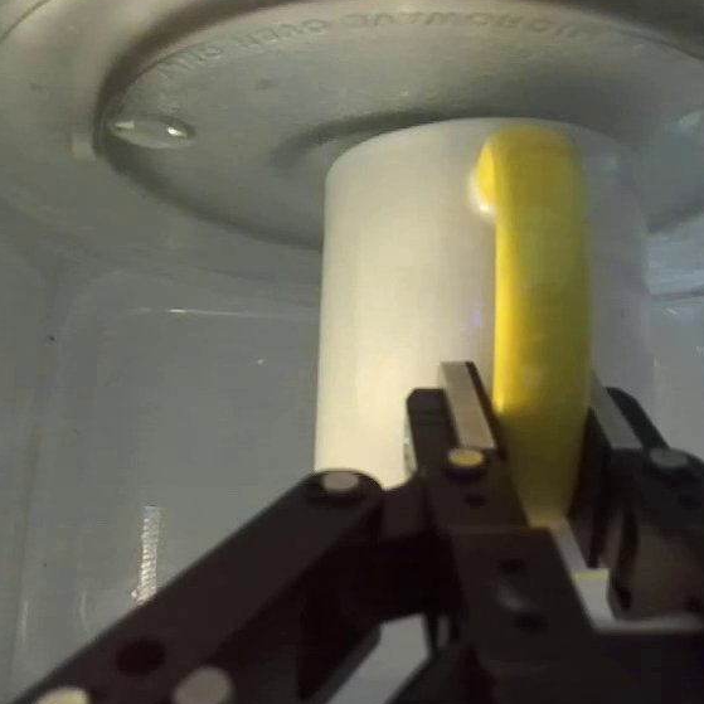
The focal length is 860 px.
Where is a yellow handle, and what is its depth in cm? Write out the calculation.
Position in the image: (542, 266)
Opposite edges: (494, 329), (590, 321)
Apparent size = √((590 − 494)² + (329 − 321)²) = 96 px
Physical size ≈ 1.6 cm
Depth = focal length × physical size ÷ apparent size = 860 × 1.6 ÷ 96 = 14.3 cm
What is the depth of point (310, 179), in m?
0.245
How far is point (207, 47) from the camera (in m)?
0.175
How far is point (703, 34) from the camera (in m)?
0.161
